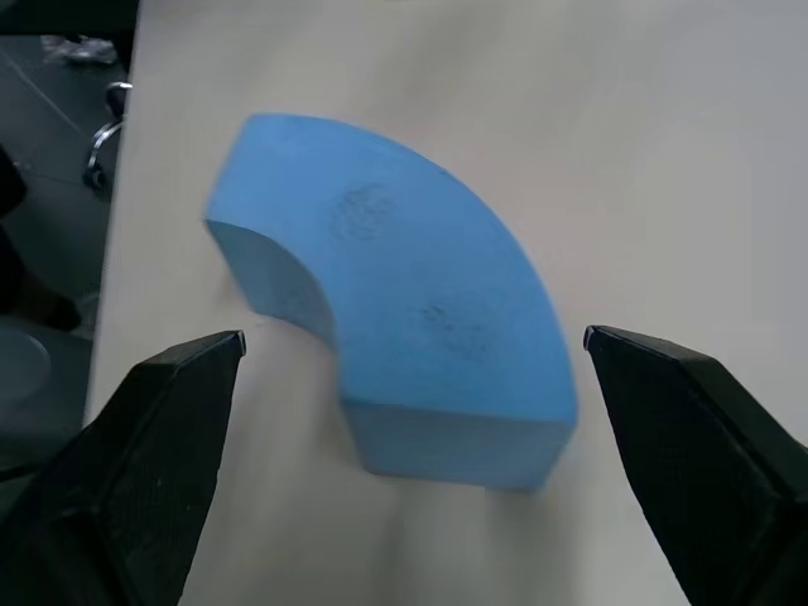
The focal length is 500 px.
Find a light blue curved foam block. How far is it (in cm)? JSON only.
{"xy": [404, 291], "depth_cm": 10.9}
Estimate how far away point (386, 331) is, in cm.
10.5
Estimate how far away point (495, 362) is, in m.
0.10
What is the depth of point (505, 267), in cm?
11.2
